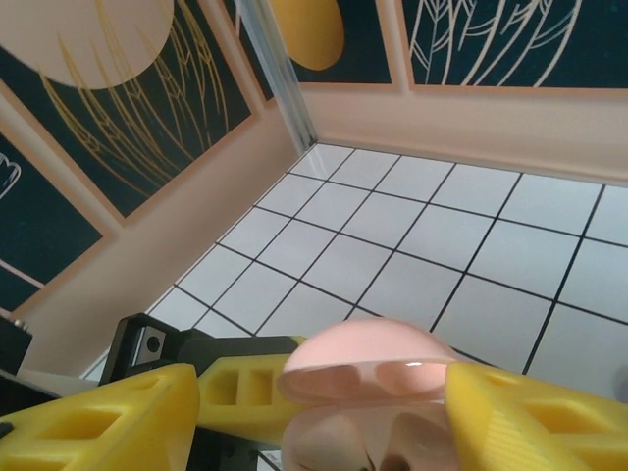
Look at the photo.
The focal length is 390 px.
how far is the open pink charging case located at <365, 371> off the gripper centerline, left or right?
0.4 in right to line up with the open pink charging case located at <365, 371>.

